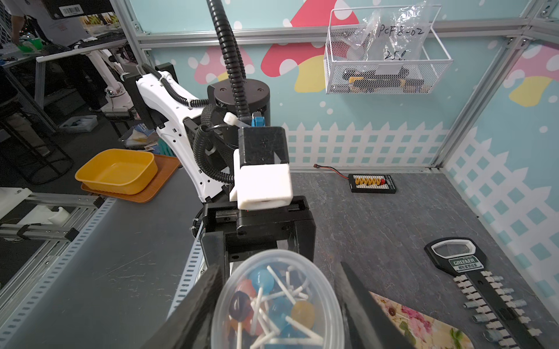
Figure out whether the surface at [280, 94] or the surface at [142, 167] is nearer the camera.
the surface at [280, 94]
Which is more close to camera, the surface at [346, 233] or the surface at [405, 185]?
the surface at [346, 233]
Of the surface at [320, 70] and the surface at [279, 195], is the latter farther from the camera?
nope
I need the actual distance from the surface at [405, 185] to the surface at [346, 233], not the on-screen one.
0.297 meters
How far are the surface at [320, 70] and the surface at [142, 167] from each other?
0.740 meters
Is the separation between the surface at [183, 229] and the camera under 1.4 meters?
yep
